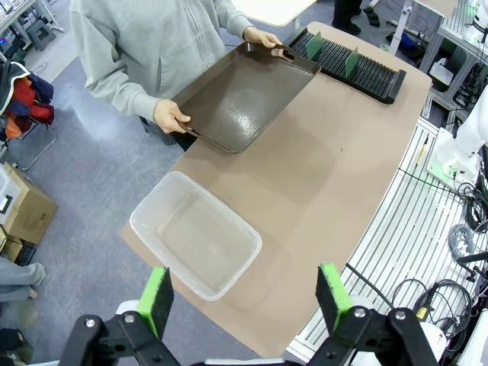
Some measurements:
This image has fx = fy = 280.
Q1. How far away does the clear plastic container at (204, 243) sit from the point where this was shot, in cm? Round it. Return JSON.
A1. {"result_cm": 76}

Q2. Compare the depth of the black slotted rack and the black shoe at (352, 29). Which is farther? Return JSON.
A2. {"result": "black shoe"}

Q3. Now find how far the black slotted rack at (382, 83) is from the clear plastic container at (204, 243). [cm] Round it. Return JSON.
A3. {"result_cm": 84}

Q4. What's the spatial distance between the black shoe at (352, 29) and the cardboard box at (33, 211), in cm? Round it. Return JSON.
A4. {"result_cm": 307}

